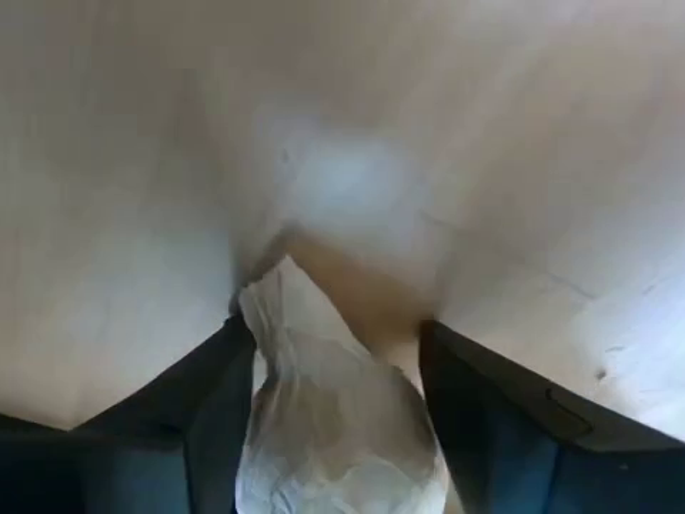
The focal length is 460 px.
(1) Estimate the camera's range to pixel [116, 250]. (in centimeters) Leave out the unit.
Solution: 9.1
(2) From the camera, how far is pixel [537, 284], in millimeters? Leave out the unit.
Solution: 98
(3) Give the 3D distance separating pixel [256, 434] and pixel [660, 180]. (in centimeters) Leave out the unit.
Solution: 8.3
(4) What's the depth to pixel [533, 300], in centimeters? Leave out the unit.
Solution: 10.1
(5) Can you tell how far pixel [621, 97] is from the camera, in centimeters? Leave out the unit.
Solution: 7.2
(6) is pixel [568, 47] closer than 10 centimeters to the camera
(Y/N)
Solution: Y
